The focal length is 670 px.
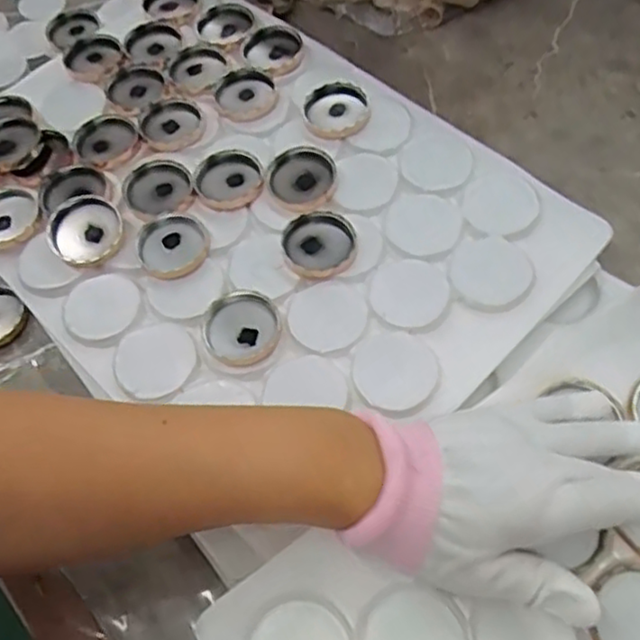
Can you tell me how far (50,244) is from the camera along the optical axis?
452mm

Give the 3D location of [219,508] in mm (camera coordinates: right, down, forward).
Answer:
(-46, 86, 302)

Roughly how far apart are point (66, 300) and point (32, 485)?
183 millimetres

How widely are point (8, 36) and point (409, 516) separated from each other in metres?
0.573

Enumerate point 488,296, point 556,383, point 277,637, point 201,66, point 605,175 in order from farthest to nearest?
point 201,66 → point 605,175 → point 488,296 → point 556,383 → point 277,637

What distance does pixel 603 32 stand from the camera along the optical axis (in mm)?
557

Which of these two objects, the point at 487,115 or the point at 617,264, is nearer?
the point at 617,264

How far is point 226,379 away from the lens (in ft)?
1.332

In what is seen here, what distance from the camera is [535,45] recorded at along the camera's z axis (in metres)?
0.557

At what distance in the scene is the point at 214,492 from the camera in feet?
0.969

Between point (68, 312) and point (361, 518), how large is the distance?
0.820ft

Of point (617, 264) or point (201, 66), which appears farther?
point (201, 66)

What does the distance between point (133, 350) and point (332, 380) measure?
0.127m

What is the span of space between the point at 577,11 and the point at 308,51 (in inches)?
9.50

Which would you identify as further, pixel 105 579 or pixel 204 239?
pixel 204 239

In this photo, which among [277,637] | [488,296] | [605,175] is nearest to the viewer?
[277,637]

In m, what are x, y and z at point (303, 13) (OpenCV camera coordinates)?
(-0.015, -0.277, 0.603)

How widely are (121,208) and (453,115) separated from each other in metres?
0.267

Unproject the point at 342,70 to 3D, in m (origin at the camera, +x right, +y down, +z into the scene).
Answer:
(0.017, -0.192, 0.514)

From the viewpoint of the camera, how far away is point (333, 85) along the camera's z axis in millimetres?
501

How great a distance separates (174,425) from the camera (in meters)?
0.301

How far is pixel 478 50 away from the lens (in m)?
0.566

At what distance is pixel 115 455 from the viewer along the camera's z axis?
0.957 ft
